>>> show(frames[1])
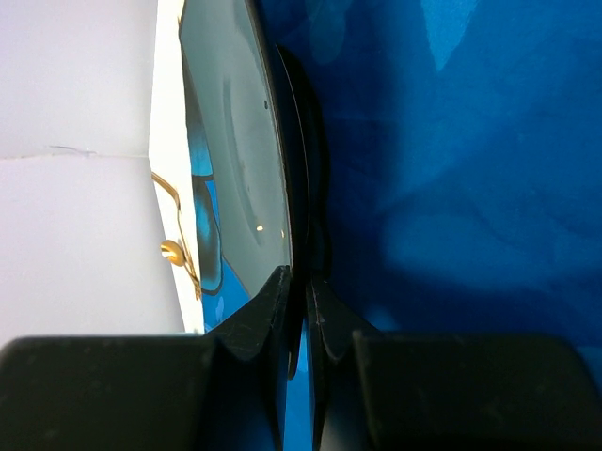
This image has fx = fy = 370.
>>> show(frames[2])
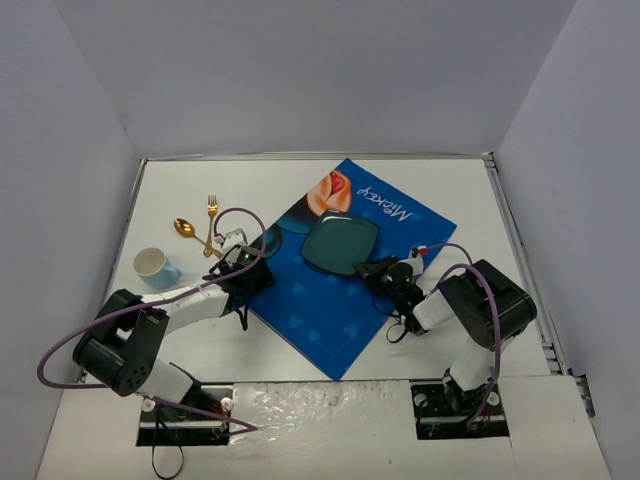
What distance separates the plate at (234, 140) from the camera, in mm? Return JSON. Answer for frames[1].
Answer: {"result_mm": 228}
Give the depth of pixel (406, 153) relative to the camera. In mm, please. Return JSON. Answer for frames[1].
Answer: {"result_mm": 117}
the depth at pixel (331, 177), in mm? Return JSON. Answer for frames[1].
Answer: {"result_mm": 153}
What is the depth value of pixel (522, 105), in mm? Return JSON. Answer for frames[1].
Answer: {"result_mm": 83}
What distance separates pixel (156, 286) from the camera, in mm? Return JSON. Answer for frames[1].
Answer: {"result_mm": 769}
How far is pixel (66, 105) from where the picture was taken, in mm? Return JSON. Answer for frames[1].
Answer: {"result_mm": 636}
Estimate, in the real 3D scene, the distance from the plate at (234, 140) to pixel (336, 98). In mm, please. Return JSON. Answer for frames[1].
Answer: {"result_mm": 100}
